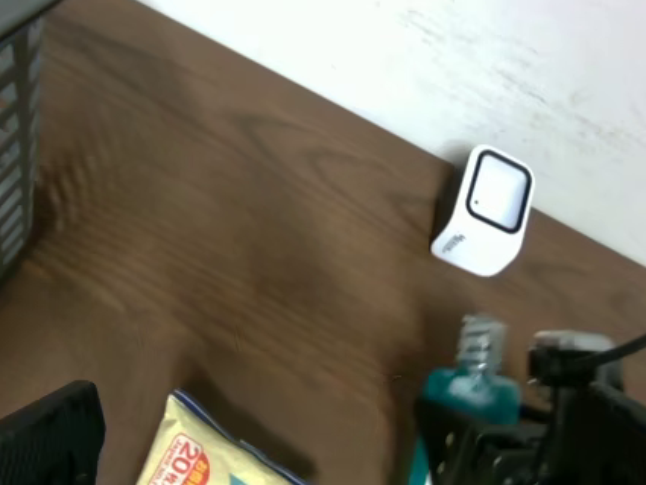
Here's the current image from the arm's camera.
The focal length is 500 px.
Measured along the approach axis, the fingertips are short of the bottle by 19.5 centimeters.
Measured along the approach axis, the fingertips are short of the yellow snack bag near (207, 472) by 15.1 centimeters.
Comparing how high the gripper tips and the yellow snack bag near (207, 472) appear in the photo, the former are higher.
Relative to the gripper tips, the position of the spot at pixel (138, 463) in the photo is lower.
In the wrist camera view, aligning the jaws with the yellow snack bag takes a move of 8.4 centimeters to the left and 20.9 centimeters down.
